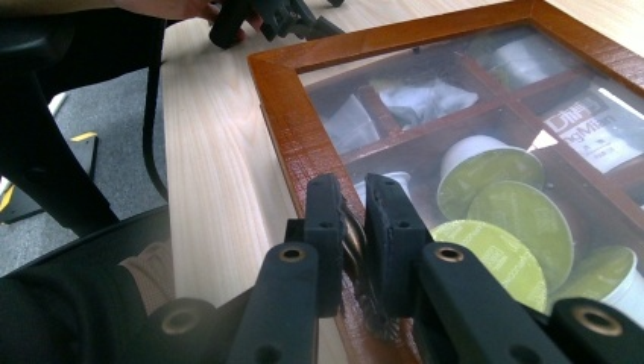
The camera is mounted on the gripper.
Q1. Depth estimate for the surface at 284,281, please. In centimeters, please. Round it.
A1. approximately 6 centimeters

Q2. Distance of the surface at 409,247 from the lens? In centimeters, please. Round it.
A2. approximately 8 centimeters

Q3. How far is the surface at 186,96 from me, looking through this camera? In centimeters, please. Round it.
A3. approximately 32 centimeters

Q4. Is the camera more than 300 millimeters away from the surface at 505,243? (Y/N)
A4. N

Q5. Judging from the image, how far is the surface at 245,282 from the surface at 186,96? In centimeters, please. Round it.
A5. approximately 21 centimeters

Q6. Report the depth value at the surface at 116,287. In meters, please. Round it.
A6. approximately 0.28 meters

